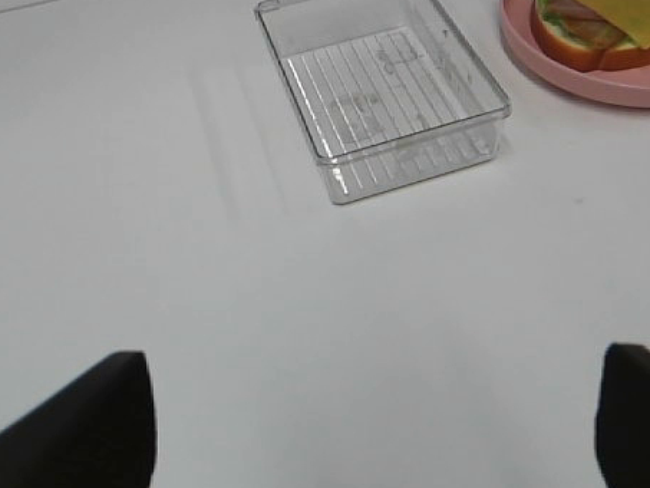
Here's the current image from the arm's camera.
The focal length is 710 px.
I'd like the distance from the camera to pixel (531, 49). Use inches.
20.4 in.
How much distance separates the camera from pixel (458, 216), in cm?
Estimated at 45.8 cm.
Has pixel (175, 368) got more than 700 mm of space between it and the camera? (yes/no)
No
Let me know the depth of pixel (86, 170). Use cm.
About 52.2 cm.
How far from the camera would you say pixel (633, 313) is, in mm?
I'd say 398 mm.
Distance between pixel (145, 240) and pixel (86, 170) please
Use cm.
Looks like 8.8 cm.
